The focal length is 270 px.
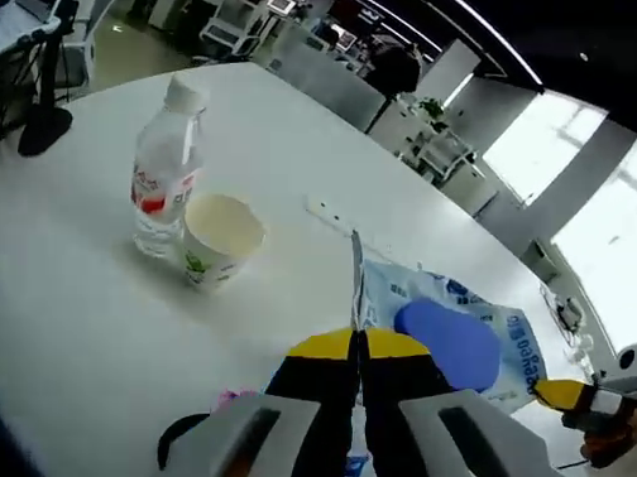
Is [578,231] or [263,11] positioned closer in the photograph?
[578,231]

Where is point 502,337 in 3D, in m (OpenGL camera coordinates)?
(0.159, -0.095, -0.186)

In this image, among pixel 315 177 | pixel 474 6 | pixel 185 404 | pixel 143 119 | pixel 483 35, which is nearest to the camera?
pixel 185 404

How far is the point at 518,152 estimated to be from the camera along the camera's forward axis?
112.17 inches

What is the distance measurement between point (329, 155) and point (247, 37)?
94.09 inches

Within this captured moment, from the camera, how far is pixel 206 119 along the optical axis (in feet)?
1.435

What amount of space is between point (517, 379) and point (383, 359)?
0.572 ft

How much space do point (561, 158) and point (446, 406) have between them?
359.2cm

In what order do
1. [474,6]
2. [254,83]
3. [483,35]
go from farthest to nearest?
[483,35]
[474,6]
[254,83]

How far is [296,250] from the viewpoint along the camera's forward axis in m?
0.361

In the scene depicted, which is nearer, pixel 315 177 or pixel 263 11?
pixel 315 177

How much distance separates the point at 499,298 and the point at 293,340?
65.1cm

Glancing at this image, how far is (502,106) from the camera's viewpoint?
353.7 cm

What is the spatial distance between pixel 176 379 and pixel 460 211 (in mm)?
1079

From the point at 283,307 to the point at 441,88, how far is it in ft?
18.087

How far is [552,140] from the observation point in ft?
7.455

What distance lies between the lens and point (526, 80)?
3068 millimetres

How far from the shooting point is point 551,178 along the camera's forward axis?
2.150m

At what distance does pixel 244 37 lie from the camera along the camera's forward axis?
1977 millimetres

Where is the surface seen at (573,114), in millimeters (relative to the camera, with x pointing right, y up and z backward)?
(3307, 1580, -1995)

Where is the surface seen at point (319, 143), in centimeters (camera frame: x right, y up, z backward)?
(-0.2, 23.5, -63.3)

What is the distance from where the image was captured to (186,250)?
0.211 metres
